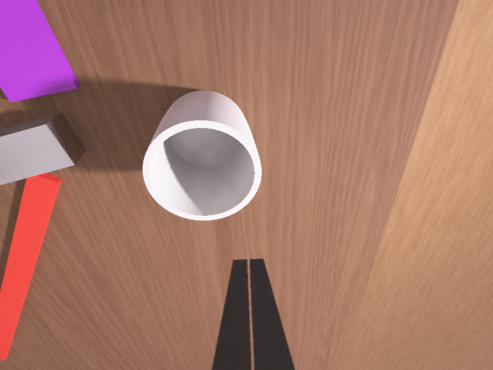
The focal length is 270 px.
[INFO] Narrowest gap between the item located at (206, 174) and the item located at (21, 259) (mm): 66
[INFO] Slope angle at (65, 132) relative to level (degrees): 90
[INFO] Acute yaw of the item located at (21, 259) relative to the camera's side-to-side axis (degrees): 58
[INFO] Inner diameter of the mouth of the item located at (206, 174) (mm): 43
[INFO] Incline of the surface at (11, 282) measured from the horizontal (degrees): 0
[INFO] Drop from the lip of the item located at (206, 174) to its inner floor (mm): 44
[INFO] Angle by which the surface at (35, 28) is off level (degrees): 0
